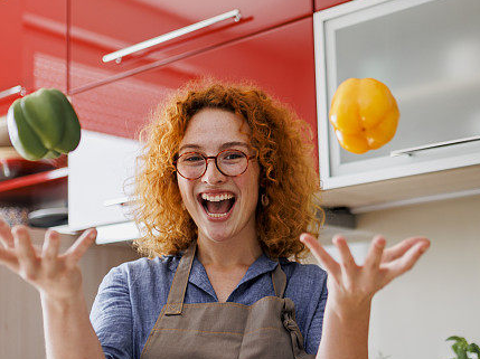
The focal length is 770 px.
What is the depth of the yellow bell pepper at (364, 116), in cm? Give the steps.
Endpoints: (363, 78), (363, 154)
Physical size ≈ 11.3 cm
Apparent size = 154 − 78 = 76 px
Depth = focal length × physical size / apparent size = 770 × 11.3 / 76 = 114.5 cm
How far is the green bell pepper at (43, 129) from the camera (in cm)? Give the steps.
Endpoints: (7, 124), (80, 124)
Physical size ≈ 9.0 cm
Apparent size = 80 − 7 = 73 px
Depth = focal length × physical size / apparent size = 770 × 9.0 / 73 = 94.9 cm
